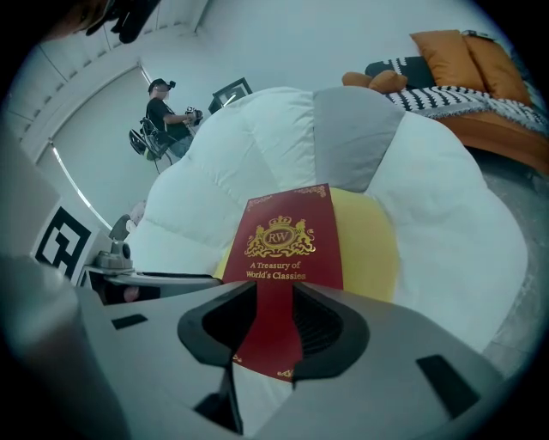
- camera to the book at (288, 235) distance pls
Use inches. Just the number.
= 7.2
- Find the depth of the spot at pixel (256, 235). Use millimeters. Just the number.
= 209
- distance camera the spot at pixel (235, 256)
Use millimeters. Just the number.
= 200
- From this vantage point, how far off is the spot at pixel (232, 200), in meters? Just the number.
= 0.370
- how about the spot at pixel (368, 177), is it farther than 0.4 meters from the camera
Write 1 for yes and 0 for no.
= 0
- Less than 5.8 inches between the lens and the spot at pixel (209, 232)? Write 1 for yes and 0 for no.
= 0
